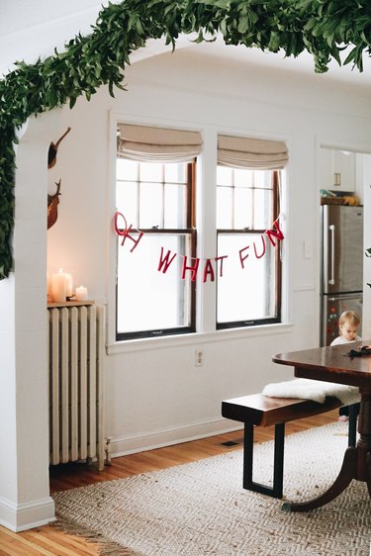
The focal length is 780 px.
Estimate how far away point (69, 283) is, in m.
4.838
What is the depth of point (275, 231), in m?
6.352
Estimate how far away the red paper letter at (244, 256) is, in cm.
613.7
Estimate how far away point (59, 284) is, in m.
4.770
